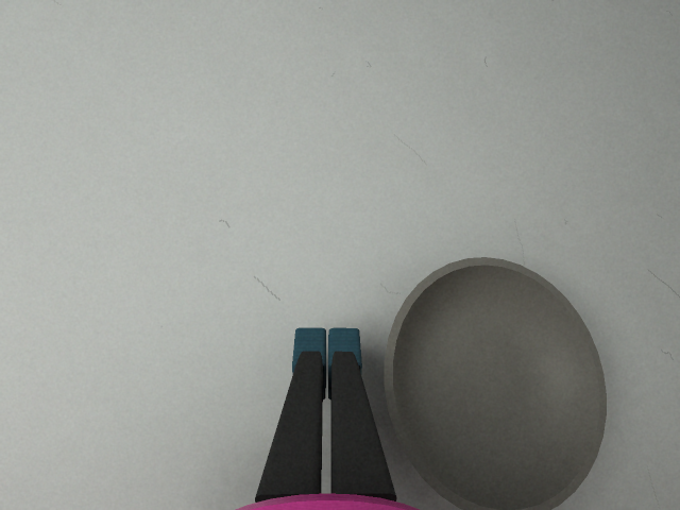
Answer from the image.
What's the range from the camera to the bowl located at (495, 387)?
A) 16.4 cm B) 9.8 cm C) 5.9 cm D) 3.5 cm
A) 16.4 cm
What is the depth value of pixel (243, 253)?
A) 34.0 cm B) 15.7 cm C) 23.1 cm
B) 15.7 cm
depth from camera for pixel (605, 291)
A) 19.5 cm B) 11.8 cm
A) 19.5 cm
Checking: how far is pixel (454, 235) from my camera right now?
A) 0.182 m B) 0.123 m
A) 0.182 m
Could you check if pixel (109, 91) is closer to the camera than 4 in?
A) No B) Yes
A) No
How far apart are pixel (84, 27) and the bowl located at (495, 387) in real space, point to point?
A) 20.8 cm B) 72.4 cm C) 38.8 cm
A) 20.8 cm
